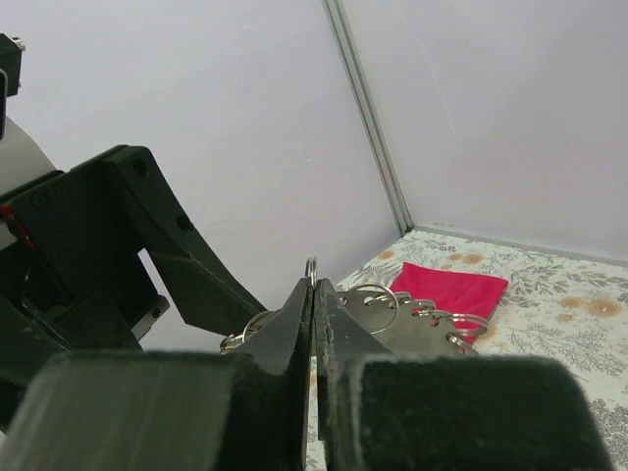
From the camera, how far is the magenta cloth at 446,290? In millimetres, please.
698 mm
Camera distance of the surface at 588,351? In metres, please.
0.498 m
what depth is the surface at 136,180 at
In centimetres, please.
17.3 cm
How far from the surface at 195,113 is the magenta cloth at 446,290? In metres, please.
0.590 m
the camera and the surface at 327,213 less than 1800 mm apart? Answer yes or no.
yes
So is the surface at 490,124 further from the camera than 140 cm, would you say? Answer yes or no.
no
